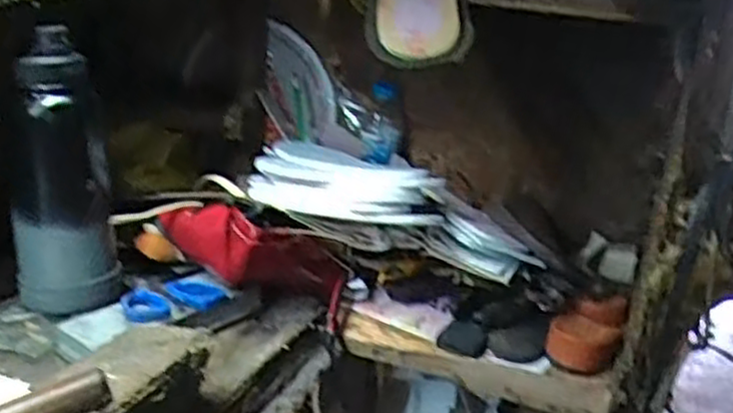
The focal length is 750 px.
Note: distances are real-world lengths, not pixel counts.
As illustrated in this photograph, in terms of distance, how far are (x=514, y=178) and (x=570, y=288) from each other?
25.6 cm

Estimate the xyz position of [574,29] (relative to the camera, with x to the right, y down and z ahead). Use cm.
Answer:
(18.0, -15.3, 65.2)

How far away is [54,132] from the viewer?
644 millimetres

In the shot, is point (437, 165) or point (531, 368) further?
point (437, 165)

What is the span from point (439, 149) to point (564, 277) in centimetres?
28.6

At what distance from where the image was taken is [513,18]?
65.6 cm

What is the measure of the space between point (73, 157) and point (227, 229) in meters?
0.153

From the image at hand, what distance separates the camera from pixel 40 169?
656 millimetres

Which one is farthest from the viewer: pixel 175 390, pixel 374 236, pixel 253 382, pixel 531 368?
pixel 374 236

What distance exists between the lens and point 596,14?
0.629 metres

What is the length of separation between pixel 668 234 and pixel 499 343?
0.196 metres

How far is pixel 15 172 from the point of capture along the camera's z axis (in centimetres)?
69.2

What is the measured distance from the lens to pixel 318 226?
0.765 metres

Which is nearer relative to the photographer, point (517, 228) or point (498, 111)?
point (517, 228)

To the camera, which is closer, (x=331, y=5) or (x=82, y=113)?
(x=82, y=113)

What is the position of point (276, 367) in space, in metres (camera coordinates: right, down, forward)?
(-0.080, 0.144, 0.662)

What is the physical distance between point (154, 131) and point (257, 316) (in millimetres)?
391

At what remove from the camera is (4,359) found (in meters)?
0.620

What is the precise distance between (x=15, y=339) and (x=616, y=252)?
25.20 inches

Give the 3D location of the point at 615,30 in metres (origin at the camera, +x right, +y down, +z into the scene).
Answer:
(0.212, -0.150, 0.642)

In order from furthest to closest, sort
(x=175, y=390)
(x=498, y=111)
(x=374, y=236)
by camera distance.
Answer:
(x=498, y=111) > (x=374, y=236) > (x=175, y=390)

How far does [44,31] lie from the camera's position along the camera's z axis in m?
0.637

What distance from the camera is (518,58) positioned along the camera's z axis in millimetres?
739
